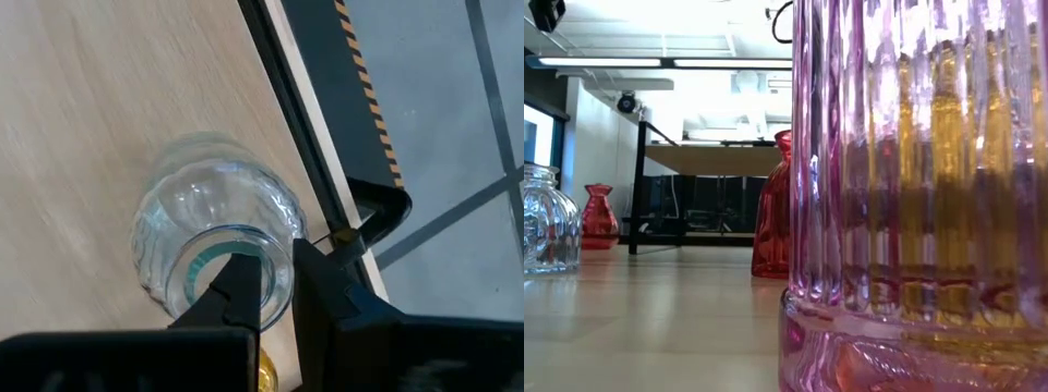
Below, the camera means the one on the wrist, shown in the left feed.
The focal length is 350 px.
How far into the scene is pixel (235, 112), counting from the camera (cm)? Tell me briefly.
Along the camera's viewing axis, pixel (235, 112) is 18.7 cm out.
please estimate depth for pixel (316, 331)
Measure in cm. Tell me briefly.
The depth of pixel (316, 331) is 6.7 cm.
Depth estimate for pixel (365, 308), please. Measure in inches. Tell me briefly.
Measured from the camera, pixel (365, 308) is 2.6 in away.
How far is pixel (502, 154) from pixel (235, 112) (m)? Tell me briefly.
Measured in 3D, the distance from pixel (502, 154) to pixel (235, 112) is 1.815 m.
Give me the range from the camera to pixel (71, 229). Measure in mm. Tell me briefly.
The distance between the lens and pixel (71, 229) is 167 mm.
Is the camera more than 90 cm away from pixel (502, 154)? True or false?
True
